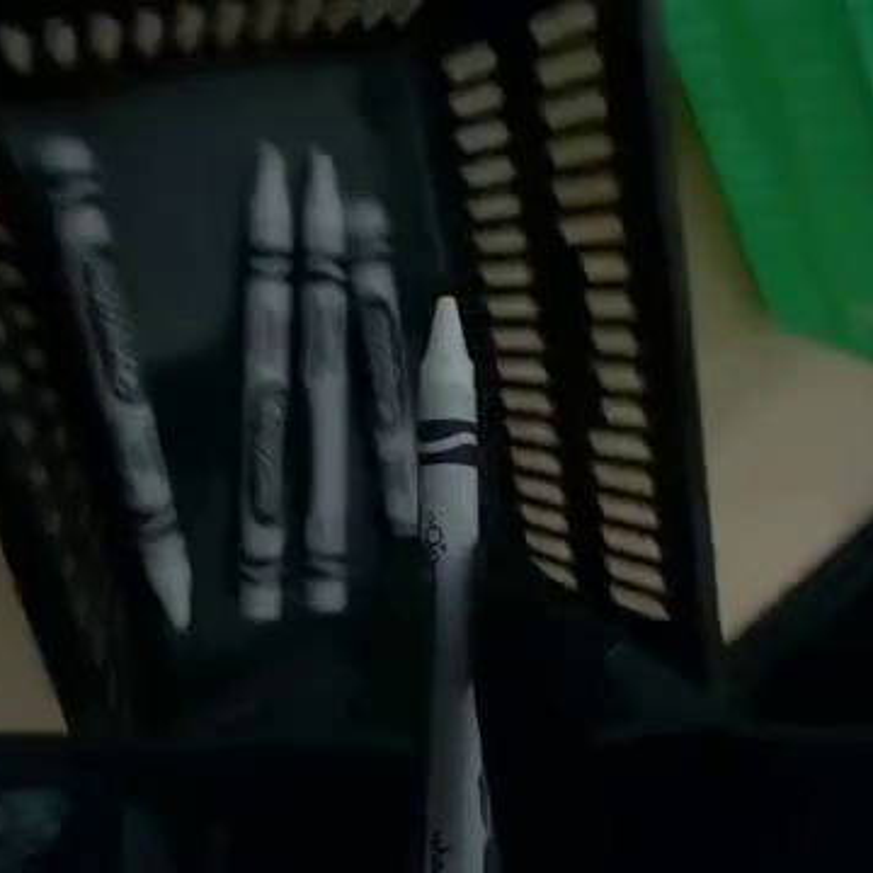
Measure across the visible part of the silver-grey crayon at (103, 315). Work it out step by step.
Physical span: about 9.3 cm
Endpoints: (60, 137), (181, 629)
Span in pixels = sqrt((181 - 60)^2 + (629 - 137)^2) = 507 px
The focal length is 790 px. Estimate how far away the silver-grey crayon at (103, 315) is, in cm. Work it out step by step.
Depth = focal length * physical span / span in pixels = 790 * 9.3 / 507 = 14.5 cm
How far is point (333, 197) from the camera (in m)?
0.154
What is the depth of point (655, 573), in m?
0.154
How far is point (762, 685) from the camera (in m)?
0.236
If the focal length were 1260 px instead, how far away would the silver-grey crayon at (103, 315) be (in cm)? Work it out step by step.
Depth = focal length * physical span / span in pixels = 1260 * 9.3 / 507 = 23.1 cm
